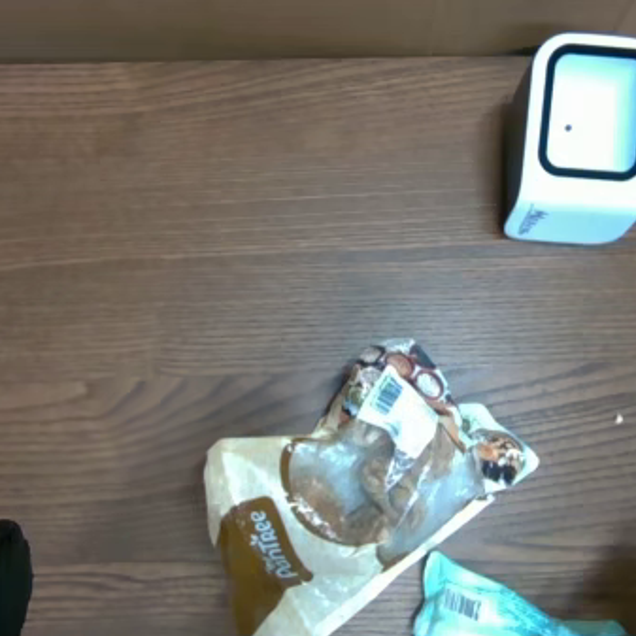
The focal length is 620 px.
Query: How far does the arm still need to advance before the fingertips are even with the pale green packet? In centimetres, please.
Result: 19 cm
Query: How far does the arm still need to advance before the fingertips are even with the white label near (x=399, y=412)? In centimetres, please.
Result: 26 cm
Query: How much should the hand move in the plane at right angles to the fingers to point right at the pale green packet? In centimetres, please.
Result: right 9 cm, down 26 cm
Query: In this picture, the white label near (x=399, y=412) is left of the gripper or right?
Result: right
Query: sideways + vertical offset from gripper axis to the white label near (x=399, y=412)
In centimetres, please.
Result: right 3 cm, down 14 cm
